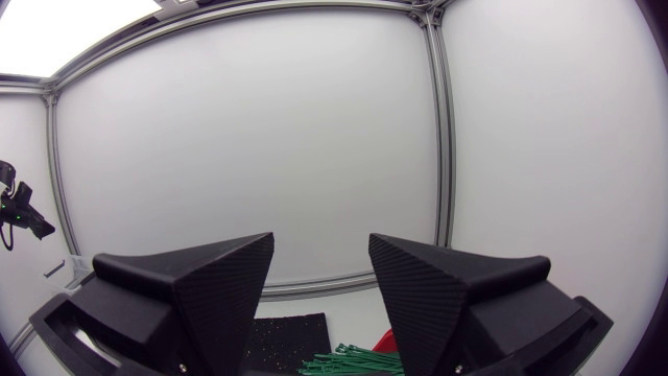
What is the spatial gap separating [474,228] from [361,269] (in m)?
0.330

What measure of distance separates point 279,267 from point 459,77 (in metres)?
0.685

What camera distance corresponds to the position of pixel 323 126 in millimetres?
554

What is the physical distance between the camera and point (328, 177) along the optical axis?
0.577m

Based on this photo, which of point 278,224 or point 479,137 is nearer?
point 479,137

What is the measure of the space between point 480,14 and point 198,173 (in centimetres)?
76.4

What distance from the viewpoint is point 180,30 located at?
0.457m

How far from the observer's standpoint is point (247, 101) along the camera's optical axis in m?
0.523

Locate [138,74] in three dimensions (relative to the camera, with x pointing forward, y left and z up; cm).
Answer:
(46.6, 52.0, 28.4)

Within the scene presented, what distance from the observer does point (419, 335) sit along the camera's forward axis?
0.208 ft

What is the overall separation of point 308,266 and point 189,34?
70.5 centimetres

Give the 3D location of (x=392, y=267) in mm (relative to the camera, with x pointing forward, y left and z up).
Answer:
(89, -28, -38)

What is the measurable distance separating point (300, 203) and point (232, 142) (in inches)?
8.76

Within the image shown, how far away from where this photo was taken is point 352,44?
1.713ft

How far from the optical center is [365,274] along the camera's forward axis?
61.3 cm

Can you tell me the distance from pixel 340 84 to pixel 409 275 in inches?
20.90

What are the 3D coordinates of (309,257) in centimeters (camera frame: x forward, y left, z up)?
(61.0, 3.9, -21.7)

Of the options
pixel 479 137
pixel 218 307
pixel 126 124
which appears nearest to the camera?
pixel 218 307

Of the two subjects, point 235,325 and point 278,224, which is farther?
point 278,224

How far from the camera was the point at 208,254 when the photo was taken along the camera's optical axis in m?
0.066

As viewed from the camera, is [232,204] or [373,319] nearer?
[373,319]

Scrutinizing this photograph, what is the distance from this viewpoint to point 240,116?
0.527m

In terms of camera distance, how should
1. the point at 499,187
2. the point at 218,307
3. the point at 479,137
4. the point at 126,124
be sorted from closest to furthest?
the point at 218,307 → the point at 499,187 → the point at 479,137 → the point at 126,124
